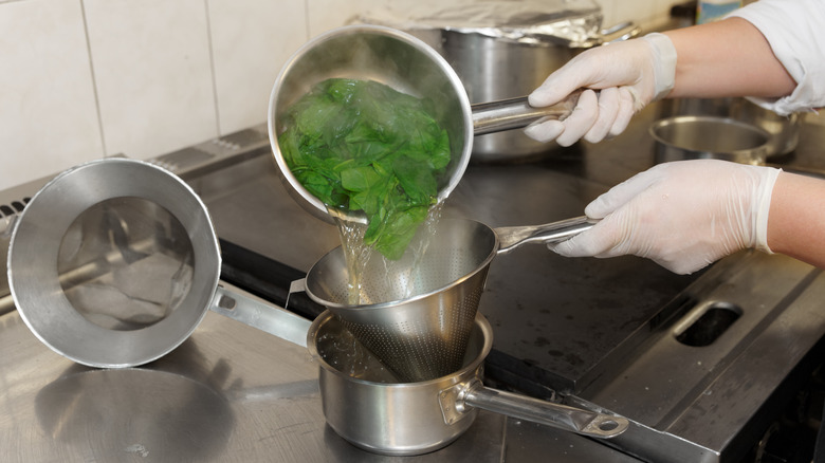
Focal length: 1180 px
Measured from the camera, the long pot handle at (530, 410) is 38.0 inches away.
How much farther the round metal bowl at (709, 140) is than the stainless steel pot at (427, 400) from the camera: 24.3 inches.
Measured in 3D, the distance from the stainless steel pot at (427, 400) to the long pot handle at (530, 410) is 3.3 inches.
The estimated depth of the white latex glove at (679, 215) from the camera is 43.3 inches.
